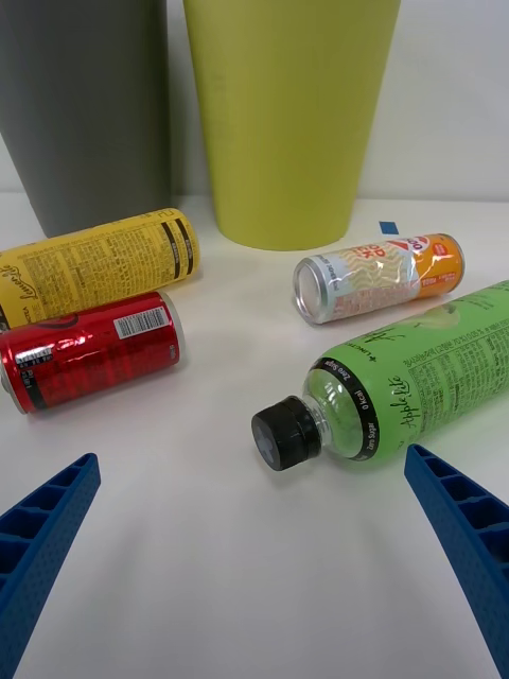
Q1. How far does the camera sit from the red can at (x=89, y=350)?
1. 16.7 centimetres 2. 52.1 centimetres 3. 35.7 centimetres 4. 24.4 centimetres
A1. 4.

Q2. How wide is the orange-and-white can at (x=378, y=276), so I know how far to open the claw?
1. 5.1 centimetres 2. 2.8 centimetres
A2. 1.

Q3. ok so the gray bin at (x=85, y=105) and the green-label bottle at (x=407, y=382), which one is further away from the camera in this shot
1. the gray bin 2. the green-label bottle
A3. 1.

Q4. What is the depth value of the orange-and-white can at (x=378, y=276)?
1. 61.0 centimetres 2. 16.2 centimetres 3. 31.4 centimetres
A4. 3.

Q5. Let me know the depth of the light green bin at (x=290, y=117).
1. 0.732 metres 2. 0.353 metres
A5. 2.

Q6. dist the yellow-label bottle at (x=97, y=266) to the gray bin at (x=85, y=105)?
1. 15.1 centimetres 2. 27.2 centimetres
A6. 1.

